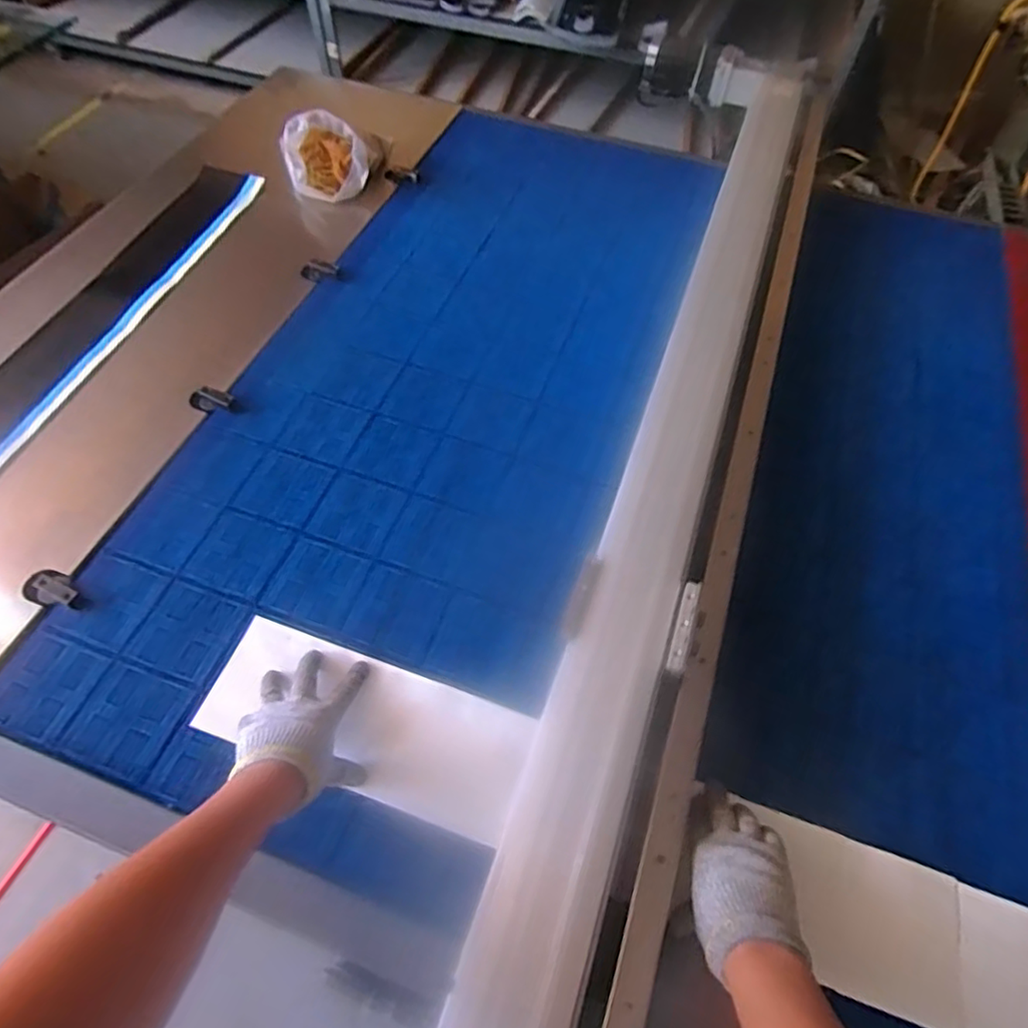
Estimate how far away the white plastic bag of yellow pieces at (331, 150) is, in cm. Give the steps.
Endpoints: (325, 110), (325, 202)
Physical size ≈ 15.7 cm
Size in pixels = 202 − 110 = 92 px
Focal length ≈ 610 px
Distance = focal length × physical size / size in pixels = 610 × 15.7 / 92 = 104.1 cm
